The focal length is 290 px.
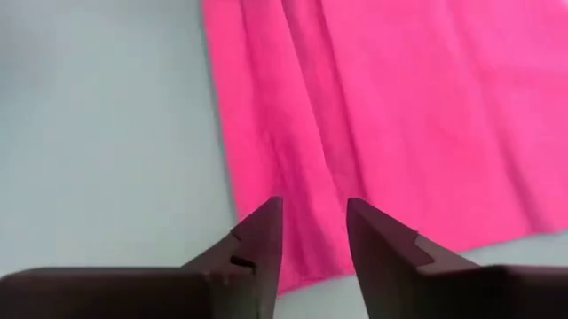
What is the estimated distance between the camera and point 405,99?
0.651 ft

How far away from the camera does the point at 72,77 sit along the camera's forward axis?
0.555ft

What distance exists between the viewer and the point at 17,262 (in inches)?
5.50

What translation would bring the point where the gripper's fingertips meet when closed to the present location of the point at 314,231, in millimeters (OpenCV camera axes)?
(6, 22, 55)

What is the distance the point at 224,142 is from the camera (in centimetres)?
17.4

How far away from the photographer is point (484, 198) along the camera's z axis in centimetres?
18.8

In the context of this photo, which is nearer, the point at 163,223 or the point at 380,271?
the point at 380,271

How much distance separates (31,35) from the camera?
17.2 cm

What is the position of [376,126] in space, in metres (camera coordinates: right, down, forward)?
(0.060, -0.023, 0.190)

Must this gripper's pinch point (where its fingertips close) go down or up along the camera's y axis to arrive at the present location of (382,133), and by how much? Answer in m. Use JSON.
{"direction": "up", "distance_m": 0.037}

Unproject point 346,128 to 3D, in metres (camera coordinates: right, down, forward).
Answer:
(0.040, -0.022, 0.189)

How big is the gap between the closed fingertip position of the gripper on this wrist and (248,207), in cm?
6.5

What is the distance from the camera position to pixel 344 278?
16.3 centimetres

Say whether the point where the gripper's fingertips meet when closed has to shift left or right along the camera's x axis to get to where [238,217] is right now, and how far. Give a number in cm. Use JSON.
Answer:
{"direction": "left", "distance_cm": 3.7}

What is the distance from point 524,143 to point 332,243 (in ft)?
0.54

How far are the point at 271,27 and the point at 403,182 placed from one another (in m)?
0.14

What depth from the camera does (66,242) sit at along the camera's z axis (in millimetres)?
145

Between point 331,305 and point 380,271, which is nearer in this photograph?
point 380,271

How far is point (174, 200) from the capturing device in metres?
0.16

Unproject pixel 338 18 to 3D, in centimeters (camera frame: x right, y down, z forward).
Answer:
(3.9, -10.5, 21.0)

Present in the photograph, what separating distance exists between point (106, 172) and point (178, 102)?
5.7 centimetres

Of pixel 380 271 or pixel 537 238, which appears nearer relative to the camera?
pixel 380 271

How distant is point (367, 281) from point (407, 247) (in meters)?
0.02

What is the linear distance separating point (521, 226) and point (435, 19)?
6.39 inches

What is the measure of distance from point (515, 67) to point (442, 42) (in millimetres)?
65
